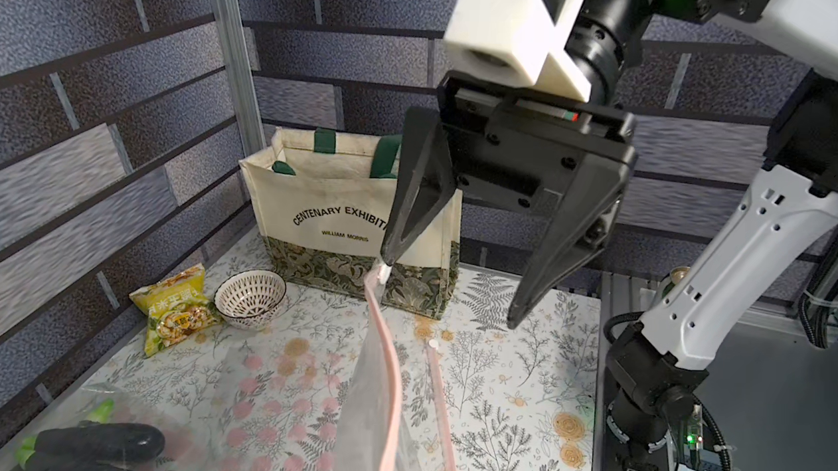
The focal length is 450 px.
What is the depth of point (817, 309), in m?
0.672
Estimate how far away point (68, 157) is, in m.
0.637
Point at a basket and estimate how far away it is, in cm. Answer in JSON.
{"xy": [250, 299], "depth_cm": 75.6}
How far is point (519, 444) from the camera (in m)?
0.568
